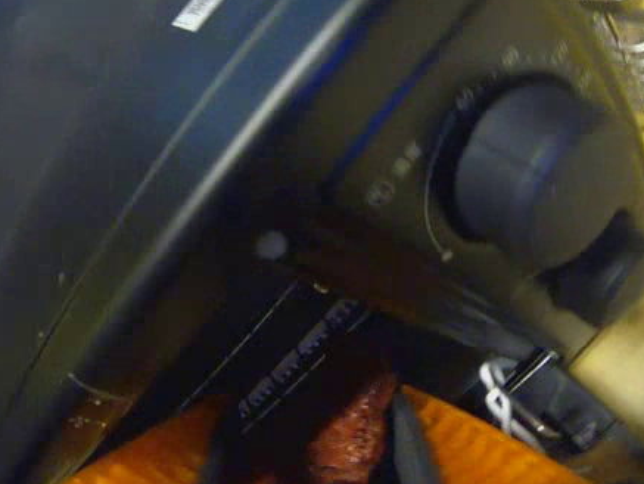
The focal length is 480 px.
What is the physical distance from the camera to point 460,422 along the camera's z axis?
119 millimetres

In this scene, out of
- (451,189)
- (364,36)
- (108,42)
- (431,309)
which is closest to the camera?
(364,36)

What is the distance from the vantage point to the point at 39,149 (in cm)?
34.9

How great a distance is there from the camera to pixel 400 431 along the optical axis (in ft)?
0.393

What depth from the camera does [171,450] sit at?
0.108m

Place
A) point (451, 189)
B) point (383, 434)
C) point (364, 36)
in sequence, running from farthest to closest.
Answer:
1. point (383, 434)
2. point (451, 189)
3. point (364, 36)

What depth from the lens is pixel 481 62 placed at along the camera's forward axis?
68mm

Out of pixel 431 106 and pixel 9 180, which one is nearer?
pixel 431 106

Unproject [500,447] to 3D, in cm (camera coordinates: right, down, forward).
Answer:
(4.5, 6.0, 10.3)

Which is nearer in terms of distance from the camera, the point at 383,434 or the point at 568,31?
the point at 568,31

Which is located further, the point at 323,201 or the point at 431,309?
the point at 431,309

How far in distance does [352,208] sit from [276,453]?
0.335 ft

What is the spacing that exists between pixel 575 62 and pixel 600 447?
0.179 metres

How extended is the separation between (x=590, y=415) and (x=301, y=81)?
0.189m

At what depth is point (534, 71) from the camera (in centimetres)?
7.4

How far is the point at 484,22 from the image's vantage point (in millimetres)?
64

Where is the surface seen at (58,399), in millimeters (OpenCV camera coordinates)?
(-50, 36, 76)

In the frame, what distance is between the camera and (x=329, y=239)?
75 millimetres

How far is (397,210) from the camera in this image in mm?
77

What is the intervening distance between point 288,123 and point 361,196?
1.8cm

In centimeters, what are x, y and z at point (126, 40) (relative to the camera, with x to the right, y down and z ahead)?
(-16.2, -18.6, 33.1)

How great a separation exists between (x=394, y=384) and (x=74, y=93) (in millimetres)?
358

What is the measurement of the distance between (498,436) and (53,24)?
1.368 ft
